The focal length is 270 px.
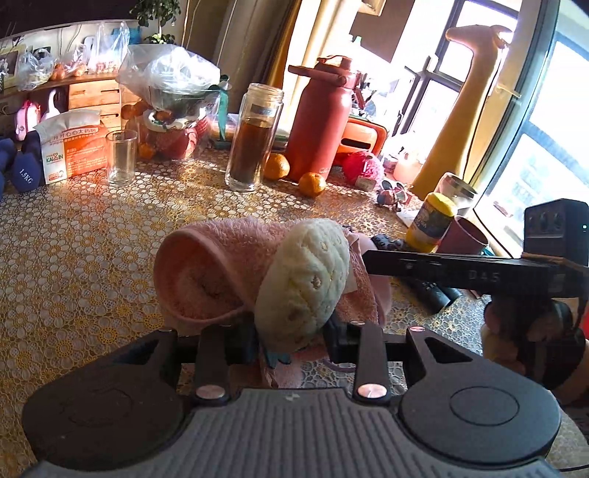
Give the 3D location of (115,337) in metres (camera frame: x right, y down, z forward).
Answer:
(-0.162, 0.085, 0.205)

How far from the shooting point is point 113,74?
1.101 metres

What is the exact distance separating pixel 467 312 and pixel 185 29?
1.923 m

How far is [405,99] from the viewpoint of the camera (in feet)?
8.044

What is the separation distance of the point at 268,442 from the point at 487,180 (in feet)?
4.504

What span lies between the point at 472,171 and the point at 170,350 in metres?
1.291

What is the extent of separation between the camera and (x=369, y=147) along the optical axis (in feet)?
2.168

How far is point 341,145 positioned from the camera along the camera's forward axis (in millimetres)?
616

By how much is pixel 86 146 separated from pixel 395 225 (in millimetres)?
599

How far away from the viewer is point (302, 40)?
1291 millimetres

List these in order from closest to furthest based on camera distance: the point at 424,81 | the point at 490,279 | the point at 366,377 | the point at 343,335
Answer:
the point at 366,377 < the point at 343,335 < the point at 490,279 < the point at 424,81

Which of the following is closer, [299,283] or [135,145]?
[299,283]

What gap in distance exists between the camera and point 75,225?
28.3 cm

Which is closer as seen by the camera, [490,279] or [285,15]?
[490,279]

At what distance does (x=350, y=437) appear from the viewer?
0.149 ft

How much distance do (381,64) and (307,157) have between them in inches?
78.92

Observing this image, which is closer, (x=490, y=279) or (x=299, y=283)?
(x=299, y=283)

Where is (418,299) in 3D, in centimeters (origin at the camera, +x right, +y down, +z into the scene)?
(19.0, 8.1, 37.7)

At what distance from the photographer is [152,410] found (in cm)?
4.9

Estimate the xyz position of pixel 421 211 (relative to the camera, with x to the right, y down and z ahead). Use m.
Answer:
(0.227, -0.059, 0.441)

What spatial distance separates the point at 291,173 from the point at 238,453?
1.756 ft

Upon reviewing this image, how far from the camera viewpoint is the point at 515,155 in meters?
1.901

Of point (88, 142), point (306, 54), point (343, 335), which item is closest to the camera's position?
point (343, 335)
